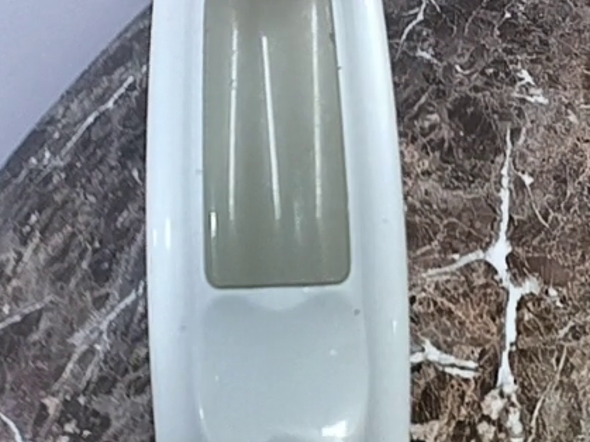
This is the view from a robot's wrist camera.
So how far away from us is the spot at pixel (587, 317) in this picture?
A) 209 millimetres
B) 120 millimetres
A
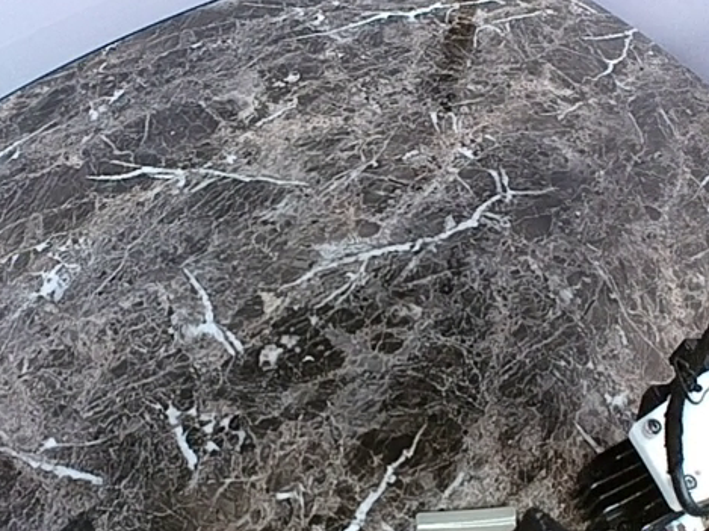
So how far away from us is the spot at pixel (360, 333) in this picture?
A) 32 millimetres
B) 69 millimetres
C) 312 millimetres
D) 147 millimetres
C
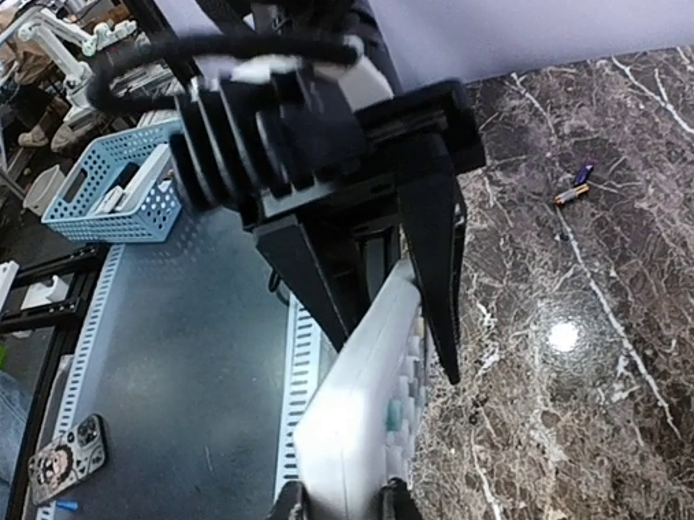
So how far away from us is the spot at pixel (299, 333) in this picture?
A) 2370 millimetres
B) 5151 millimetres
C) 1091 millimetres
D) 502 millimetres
D
